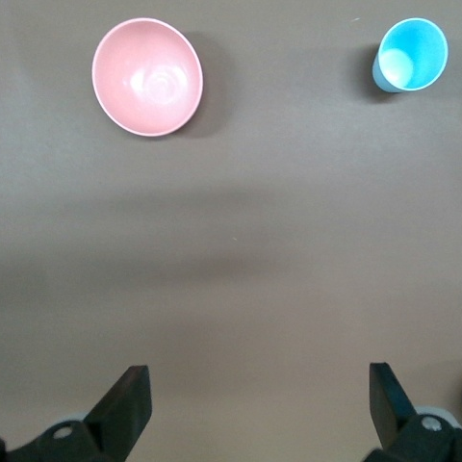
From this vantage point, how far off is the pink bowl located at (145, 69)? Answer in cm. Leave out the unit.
47.8
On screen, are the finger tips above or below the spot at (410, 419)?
above
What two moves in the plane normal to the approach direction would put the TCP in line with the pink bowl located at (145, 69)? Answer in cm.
left: 16.7, up: 23.2
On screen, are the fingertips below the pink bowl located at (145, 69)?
yes
